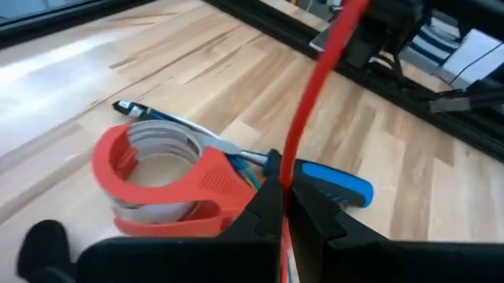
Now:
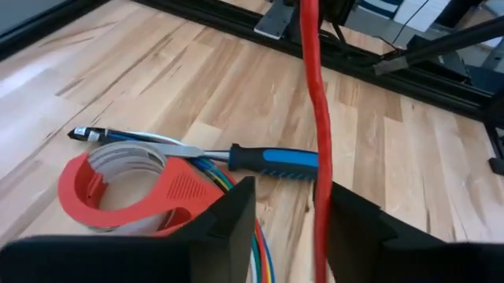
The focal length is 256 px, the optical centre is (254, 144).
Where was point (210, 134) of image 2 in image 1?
[249, 135]
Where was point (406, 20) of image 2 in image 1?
[460, 70]
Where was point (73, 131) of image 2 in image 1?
[118, 103]
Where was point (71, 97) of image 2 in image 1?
[122, 72]
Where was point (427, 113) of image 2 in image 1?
[482, 163]
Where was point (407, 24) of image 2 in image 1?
[461, 74]
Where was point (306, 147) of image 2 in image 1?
[347, 170]
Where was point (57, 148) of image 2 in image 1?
[98, 116]
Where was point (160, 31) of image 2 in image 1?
[218, 28]
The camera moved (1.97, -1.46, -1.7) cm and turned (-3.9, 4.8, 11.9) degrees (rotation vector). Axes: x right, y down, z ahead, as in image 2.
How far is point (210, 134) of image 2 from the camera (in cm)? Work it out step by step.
Same point in image 1: (249, 135)
Lens distortion: small
Without the rotation = (249, 135) rotated by (3.9, -4.8, -11.9) degrees = (224, 121)
Parallax in x = 224 − 210 = 14 px
Pixels from centre = 224 − 254 = -30 px
Depth = (focal length × move right − pixels from centre × move ahead) ÷ parallax = (256 × 1.97 − (-30) × (-1.7)) ÷ 14 = (504.32 − 51) ÷ 14 = 453.32 ÷ 14 = 32.4 cm
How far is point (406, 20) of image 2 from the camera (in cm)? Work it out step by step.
Same point in image 1: (460, 70)
Lens distortion: small
Without the rotation = (460, 70) rotated by (3.9, -4.8, -11.9) degrees = (412, 18)
Parallax in x = 412 − 406 = 6 px, too small to triangulate
Depth ≈ 261.6 cm
